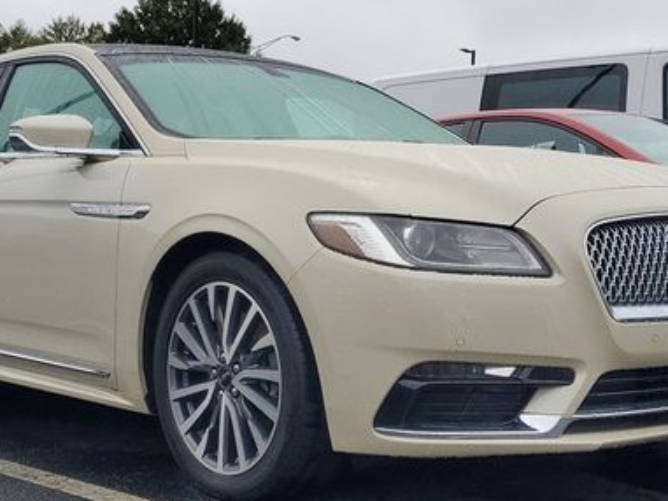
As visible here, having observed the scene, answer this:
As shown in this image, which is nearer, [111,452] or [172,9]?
[111,452]

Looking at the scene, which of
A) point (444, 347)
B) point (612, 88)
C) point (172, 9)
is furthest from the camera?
point (172, 9)

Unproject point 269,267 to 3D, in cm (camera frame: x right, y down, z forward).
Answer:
(-20, 5, 354)

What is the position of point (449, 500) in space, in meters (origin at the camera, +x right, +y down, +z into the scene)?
(0.37, 0.81, 3.71)

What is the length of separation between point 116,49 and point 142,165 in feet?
2.85

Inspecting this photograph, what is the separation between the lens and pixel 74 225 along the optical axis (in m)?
4.17

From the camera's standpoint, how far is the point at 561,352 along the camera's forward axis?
3.25 meters

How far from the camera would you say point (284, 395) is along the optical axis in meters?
3.43

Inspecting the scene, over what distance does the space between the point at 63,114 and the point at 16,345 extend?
36.3 inches

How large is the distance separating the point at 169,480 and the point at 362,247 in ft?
4.05

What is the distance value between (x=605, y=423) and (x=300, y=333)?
36.3 inches

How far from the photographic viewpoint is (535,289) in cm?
325

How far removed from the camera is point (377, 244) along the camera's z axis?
3287 millimetres

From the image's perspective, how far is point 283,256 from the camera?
3.42 metres

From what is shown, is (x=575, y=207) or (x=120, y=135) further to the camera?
(x=120, y=135)

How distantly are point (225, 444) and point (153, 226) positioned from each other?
77cm

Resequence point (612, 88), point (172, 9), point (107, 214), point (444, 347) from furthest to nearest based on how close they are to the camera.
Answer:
point (172, 9), point (612, 88), point (107, 214), point (444, 347)

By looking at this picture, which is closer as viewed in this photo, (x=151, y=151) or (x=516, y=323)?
(x=516, y=323)

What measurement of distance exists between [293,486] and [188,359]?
56 centimetres

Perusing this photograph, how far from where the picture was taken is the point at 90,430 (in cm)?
480

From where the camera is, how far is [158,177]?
3.91 meters

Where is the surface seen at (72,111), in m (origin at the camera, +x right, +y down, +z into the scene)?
(-1.04, -0.56, 4.57)

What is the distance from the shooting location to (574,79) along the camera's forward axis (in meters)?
9.35
